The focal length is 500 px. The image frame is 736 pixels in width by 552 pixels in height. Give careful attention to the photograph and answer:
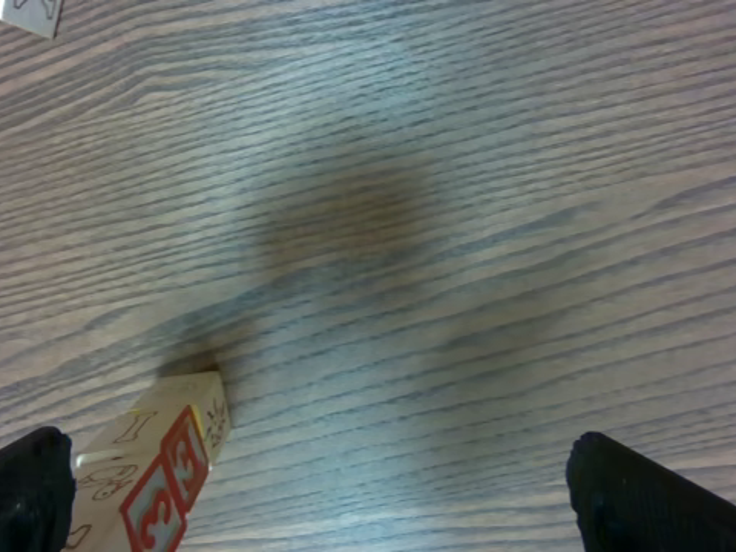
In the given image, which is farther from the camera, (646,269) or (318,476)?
(318,476)

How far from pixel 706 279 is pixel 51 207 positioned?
269 mm

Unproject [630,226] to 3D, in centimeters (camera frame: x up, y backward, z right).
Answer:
(2.0, -20.1, 10.2)

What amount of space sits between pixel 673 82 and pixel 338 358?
16.6cm

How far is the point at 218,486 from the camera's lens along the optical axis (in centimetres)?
22.9

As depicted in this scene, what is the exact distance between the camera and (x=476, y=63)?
0.614ft

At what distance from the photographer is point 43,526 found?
8.2 centimetres

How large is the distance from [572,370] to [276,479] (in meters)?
0.139

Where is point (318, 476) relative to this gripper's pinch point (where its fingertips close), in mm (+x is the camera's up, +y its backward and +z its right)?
(-57, -132, -16)

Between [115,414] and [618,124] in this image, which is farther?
[115,414]

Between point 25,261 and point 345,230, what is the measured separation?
5.50 inches

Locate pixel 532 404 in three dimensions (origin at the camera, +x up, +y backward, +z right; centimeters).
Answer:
(-5.5, -21.9, 7.0)

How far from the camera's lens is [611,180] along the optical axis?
7.77 inches

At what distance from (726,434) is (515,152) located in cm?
15.2

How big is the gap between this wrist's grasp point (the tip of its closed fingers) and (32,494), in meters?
0.051

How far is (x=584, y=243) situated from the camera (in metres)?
0.203

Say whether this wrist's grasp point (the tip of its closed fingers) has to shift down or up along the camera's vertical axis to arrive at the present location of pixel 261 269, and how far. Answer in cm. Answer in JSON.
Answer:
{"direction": "up", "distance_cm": 3.7}

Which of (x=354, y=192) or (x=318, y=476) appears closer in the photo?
(x=354, y=192)

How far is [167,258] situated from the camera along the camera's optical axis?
0.204 meters

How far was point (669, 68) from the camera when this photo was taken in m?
0.188

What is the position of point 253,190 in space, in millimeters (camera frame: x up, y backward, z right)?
(34, -198, -46)

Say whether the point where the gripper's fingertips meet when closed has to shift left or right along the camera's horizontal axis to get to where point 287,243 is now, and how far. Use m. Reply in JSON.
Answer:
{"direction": "left", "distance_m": 0.026}

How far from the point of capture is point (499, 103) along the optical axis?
0.190 m

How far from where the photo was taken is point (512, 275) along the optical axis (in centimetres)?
20.6

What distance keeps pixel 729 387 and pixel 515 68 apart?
0.158 metres
